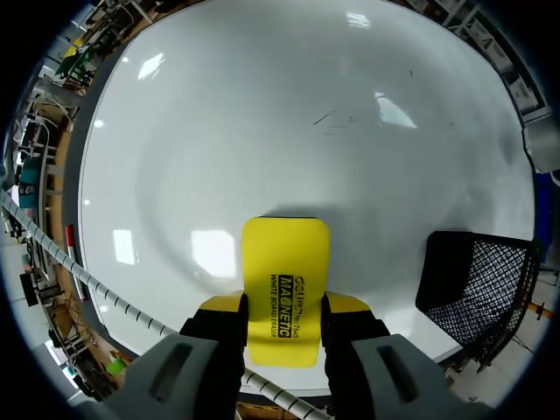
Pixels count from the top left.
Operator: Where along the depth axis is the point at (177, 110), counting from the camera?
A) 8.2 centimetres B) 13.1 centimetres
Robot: B)
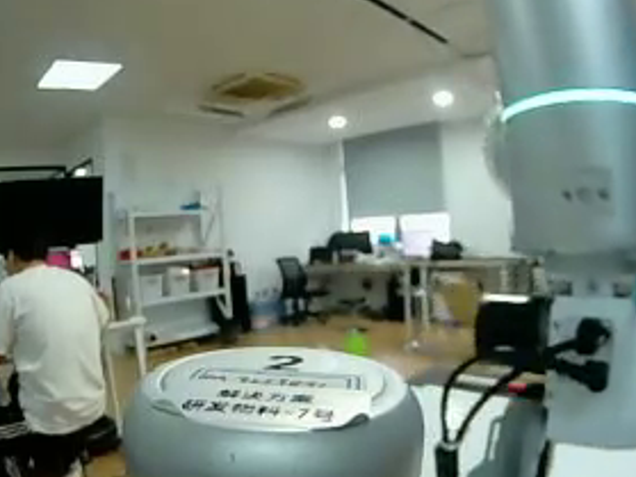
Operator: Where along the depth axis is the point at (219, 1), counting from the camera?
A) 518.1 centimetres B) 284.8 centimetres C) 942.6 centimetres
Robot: B)
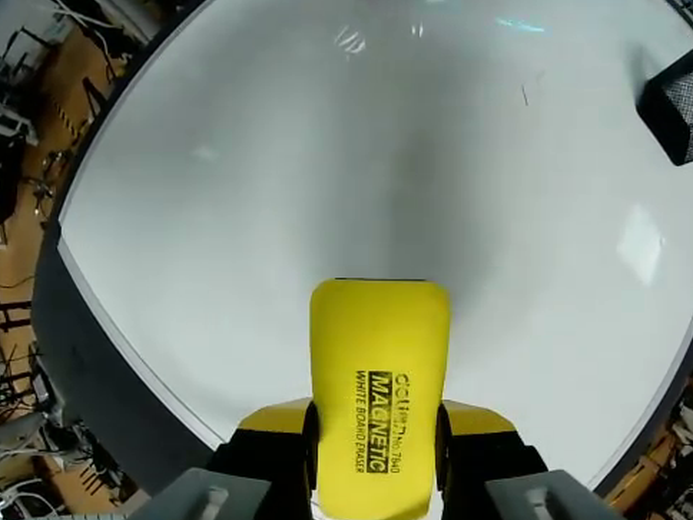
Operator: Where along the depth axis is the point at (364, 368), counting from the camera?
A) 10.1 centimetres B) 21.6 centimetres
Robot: A)
